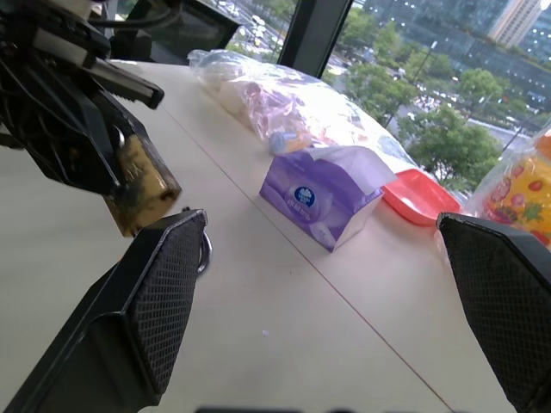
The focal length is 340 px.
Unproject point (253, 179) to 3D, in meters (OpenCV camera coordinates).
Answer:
(-0.023, -0.036, 0.455)

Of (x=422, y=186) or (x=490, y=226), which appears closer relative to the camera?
(x=490, y=226)

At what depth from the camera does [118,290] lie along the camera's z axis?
6.1 cm

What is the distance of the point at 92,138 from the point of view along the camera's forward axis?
114 mm

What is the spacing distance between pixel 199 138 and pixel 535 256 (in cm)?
47.5

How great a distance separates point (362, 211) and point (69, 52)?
30.3 centimetres

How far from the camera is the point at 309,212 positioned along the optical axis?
38.2 cm

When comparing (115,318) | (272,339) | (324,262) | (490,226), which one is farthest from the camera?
(324,262)

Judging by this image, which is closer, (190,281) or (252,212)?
(190,281)

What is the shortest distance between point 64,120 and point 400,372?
29.8 centimetres

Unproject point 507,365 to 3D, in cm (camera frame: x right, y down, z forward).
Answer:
(4.9, 3.3, 6.9)

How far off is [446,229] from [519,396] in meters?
0.042

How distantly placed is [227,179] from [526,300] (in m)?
0.389

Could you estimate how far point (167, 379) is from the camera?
0.233ft

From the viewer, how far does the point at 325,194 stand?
0.359m

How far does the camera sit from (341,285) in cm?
34.8

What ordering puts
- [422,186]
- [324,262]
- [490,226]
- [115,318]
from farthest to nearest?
1. [422,186]
2. [324,262]
3. [490,226]
4. [115,318]

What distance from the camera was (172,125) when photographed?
1.674ft

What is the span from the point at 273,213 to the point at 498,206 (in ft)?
0.893

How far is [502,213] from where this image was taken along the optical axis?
400mm

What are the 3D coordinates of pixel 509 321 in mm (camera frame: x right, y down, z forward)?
(49, 24, 69)

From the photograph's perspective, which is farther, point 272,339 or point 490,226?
point 272,339

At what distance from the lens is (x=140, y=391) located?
6.5 centimetres
